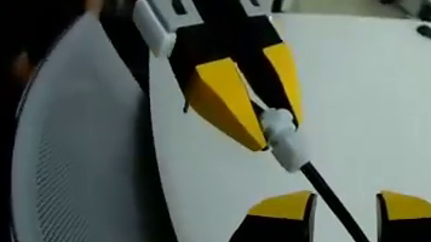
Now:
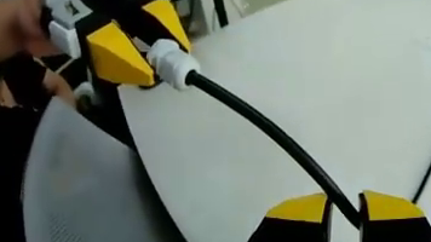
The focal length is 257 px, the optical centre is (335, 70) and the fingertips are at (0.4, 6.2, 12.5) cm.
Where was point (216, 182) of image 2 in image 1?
[221, 176]
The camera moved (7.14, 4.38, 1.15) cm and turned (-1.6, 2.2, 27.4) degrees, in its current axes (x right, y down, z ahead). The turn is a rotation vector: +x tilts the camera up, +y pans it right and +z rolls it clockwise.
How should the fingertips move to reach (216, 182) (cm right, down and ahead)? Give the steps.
Match in image 1: (221, 176)
Lens distortion: too large to triangulate
Depth ≈ 28.8 cm
Right of the camera ≈ -15.7 cm
Down from the camera ≈ 14.7 cm
From the fingertips = (right, down, depth) − fingertips = (-15.7, 14.7, 28.8) − (0.4, 6.2, 12.5) = (-16.1, 8.5, 16.3) cm
Would the fingertips close on that exact spot? no
